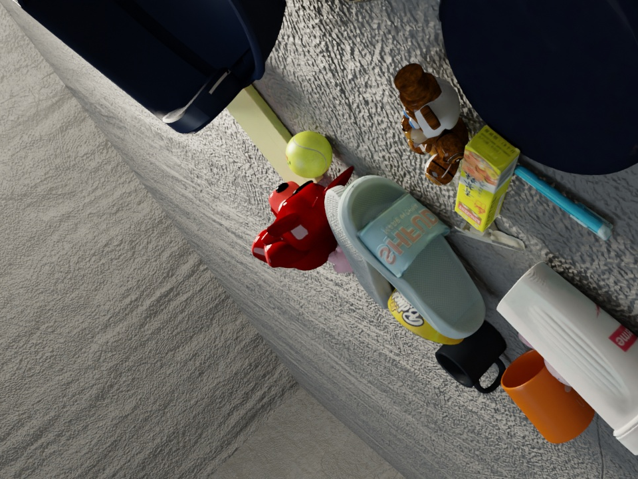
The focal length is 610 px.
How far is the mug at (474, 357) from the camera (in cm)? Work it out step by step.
Edge pixels: (446, 371), (504, 339)
Actual size across the view ≈ 9.7 cm
Size in the image = √((504 - 446)² + (371 - 339)²) = 66 px
Distance = focal length × actual size / size in the image = 610 × 9.7 / 66 = 89.7 cm
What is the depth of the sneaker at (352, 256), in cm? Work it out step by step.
Edge pixels: (329, 188), (386, 309)
Actual size across the view ≈ 18.6 cm
Size in the image = √((386 - 329)² + (309 - 188)²) = 134 px
Distance = focal length × actual size / size in the image = 610 × 18.6 / 134 = 84.7 cm
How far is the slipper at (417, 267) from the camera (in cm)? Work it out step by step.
Edge pixels: (341, 191), (484, 321)
Actual size across the view ≈ 23.9 cm
Size in the image = √((484 - 341)² + (321 - 191)²) = 193 px
Distance = focal length × actual size / size in the image = 610 × 23.9 / 193 = 75.5 cm
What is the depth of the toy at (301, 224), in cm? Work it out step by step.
Edge pixels: (308, 181), (308, 270)
Actual size across the view ≈ 13.4 cm
Size in the image = 270 - 181 = 89 px
Distance = focal length × actual size / size in the image = 610 × 13.4 / 89 = 91.8 cm
